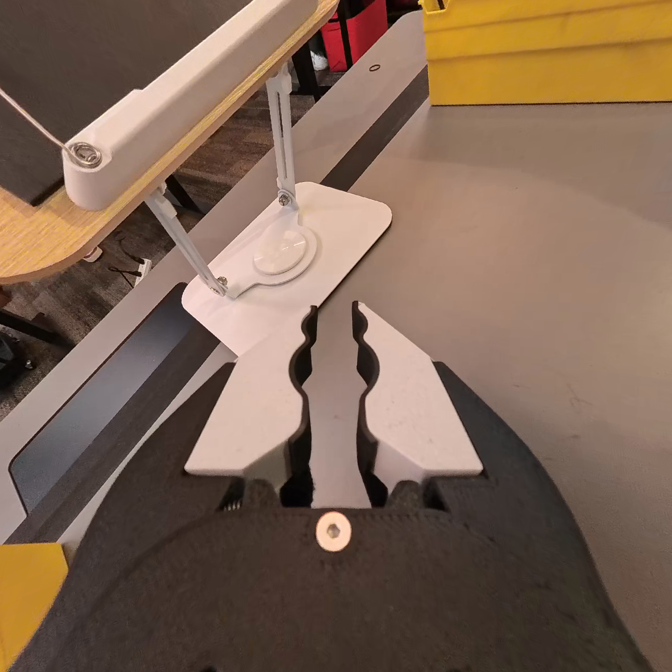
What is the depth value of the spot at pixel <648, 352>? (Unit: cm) 18.8 centimeters
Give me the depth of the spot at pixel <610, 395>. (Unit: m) 0.183 meters
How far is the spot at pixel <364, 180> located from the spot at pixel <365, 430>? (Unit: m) 0.354 meters
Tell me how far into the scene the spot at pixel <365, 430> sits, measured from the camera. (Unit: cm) 7.2 centimeters
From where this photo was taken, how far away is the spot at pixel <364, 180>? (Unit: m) 0.350 meters
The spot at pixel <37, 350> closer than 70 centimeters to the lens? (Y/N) N
